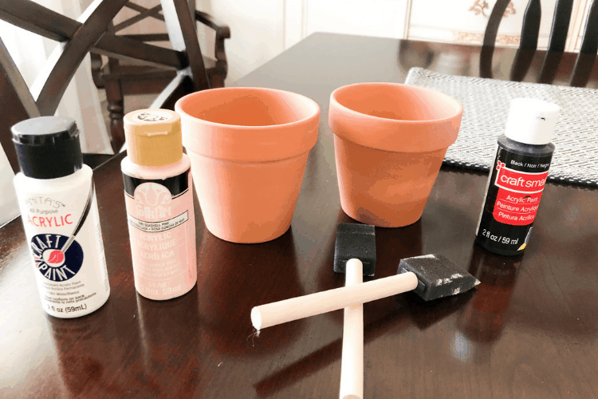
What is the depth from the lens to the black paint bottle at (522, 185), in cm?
40.6
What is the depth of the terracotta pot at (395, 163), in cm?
45.4
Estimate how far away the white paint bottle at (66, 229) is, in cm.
31.1
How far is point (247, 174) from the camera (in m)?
0.41
